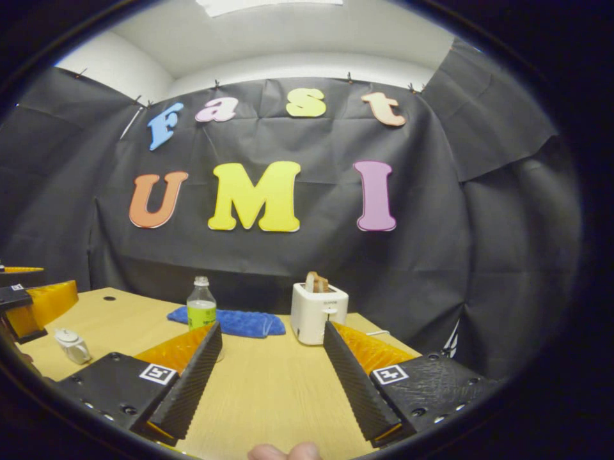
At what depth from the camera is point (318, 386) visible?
285mm

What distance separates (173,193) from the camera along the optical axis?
768mm

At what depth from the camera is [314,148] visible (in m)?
0.822

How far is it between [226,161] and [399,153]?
0.762 m

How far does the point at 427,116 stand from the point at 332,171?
2.333ft

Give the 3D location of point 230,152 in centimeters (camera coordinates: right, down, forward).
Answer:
(-33.2, -40.4, 82.0)

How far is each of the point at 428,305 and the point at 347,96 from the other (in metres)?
1.226

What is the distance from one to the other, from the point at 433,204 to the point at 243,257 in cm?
77.7

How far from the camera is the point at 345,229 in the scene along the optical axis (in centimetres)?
71.8

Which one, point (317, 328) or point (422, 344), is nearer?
point (317, 328)

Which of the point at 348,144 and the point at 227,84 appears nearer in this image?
the point at 348,144

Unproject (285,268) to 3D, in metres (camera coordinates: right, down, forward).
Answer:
(-0.074, 0.155, 0.710)

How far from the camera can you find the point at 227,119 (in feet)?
2.878

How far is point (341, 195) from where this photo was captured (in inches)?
29.37

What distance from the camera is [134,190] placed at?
2.486 ft

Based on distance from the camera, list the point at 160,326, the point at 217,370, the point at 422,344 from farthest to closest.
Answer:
the point at 422,344, the point at 160,326, the point at 217,370

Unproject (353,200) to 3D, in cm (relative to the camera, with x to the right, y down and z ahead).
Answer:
(17.2, -12.3, 73.2)

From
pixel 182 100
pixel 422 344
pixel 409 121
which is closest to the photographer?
pixel 422 344

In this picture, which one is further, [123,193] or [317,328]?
[123,193]

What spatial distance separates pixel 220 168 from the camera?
79.9 centimetres

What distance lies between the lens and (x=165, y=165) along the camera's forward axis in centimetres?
80.6

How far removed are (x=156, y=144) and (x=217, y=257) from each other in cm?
85.9

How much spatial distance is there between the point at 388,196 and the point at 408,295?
0.424 m
